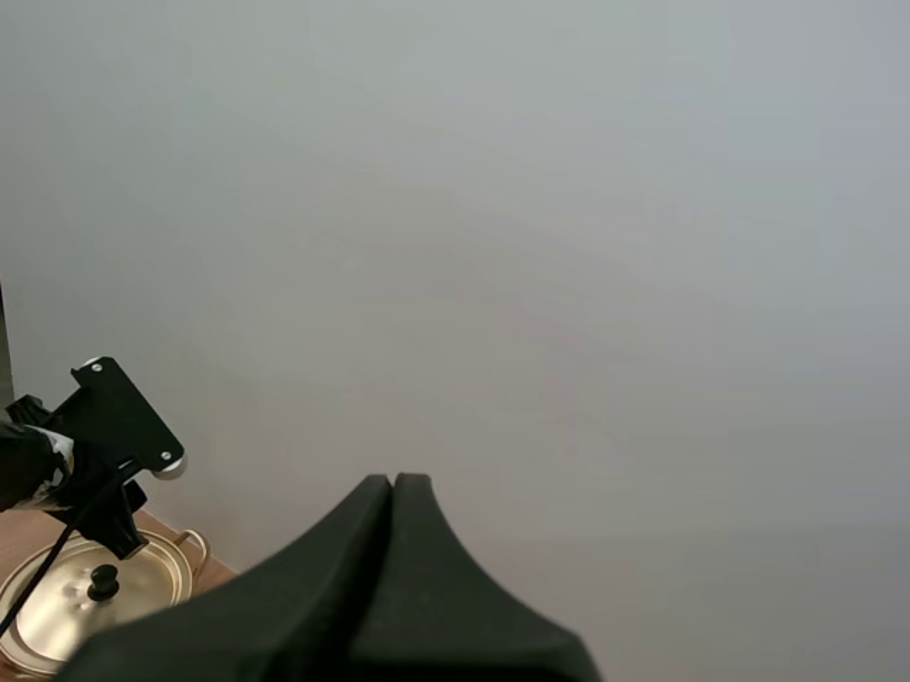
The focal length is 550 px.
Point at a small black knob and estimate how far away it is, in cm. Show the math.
Location: (105, 586)
Edge pixels: (103, 564), (103, 600)
Span in the image = 600 - 564 = 36 px
Real span ≈ 3.5 cm
Distance = focal length × real span / span in the image = 550 × 3.5 / 36 = 53.5 cm
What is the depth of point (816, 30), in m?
0.34
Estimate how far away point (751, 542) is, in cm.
44.0
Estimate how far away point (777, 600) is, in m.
0.45
